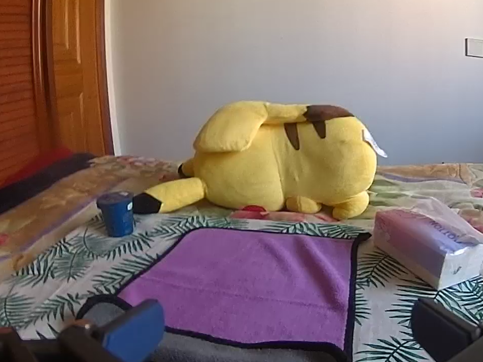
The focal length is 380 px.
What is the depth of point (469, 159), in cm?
162.3
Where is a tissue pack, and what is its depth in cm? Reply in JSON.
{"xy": [429, 239], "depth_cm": 46.0}
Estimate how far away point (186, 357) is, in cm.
32.4
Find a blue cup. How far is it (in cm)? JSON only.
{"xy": [114, 204], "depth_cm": 58.5}
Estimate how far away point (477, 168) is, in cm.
94.4
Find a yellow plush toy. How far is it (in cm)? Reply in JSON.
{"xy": [272, 156], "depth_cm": 74.2}
